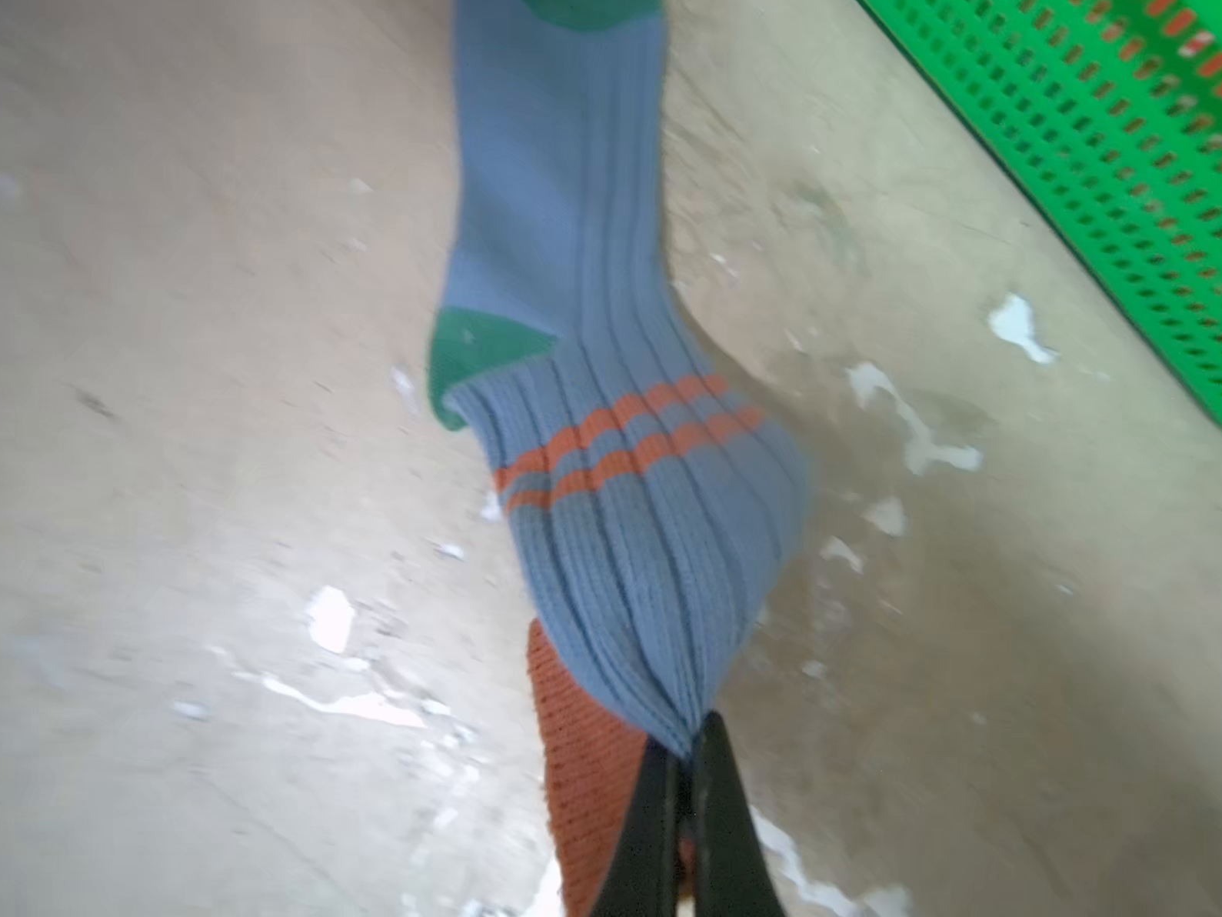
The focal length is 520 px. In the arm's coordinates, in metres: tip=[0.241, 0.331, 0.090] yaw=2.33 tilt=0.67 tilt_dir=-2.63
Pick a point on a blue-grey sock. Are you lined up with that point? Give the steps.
Blue-grey sock: pixel (580, 233)
Spot straight below the gripper: (631, 663)
Offset right in the image: about -0.023 m
Offset up in the image: about 0.137 m
Image right, in the arm's axes = (cos(yaw), sin(yaw)) = (cos(2.33), sin(2.33)) = (-0.688, 0.725)
Image up, in the arm's axes = (-sin(yaw), cos(yaw)) = (-0.725, -0.688)
Move = offset right * image right + offset up * image up = -0.023 * (-0.688, 0.725) + 0.137 * (-0.725, -0.688) = (-0.084, -0.111) m
New position = tip + move = (0.241, 0.331) + (-0.084, -0.111) = (0.157, 0.220) m
Length of the move = sqrt((-0.084)^2 + (-0.111)^2) = 0.139 m
Lined up (within 0.02 m)? 0.139 >= 0.02, so no
